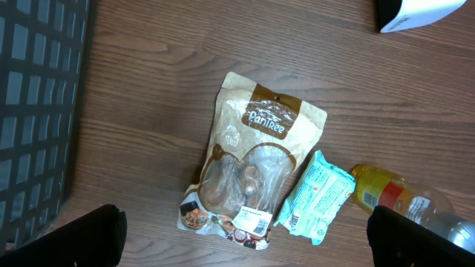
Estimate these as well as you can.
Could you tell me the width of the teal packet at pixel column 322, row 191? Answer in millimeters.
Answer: 70 millimeters.
